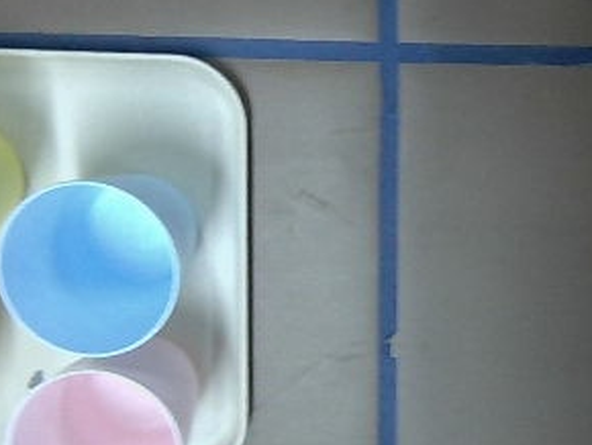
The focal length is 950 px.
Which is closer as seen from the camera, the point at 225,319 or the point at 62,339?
the point at 62,339

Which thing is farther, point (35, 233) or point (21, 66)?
point (21, 66)

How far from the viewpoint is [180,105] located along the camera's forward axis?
18.90 inches

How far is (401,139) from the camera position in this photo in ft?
1.57

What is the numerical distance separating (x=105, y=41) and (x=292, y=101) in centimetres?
9.7

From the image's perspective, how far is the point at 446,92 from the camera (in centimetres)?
47.0

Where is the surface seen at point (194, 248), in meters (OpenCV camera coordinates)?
(-0.049, 0.012, 0.480)

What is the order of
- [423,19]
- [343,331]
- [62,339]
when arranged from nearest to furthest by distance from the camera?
[62,339] < [423,19] < [343,331]

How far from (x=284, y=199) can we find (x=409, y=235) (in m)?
0.07

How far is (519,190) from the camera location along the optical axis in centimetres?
47.7

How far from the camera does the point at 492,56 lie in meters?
0.46

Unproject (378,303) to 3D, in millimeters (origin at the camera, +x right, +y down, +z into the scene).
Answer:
(43, 42, 497)

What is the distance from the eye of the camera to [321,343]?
505 millimetres

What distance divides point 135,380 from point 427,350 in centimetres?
15.6

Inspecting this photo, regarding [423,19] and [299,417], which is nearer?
[423,19]

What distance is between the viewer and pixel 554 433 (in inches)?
19.79

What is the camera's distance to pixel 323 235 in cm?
49.2

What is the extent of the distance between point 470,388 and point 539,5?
0.20m

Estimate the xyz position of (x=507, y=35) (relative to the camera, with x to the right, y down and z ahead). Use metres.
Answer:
(0.105, -0.093, 0.461)

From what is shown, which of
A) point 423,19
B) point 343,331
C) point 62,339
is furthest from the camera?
point 343,331

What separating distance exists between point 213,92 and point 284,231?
79mm

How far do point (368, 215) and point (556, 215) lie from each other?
0.10 meters

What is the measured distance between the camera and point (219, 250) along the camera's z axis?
19.48 inches
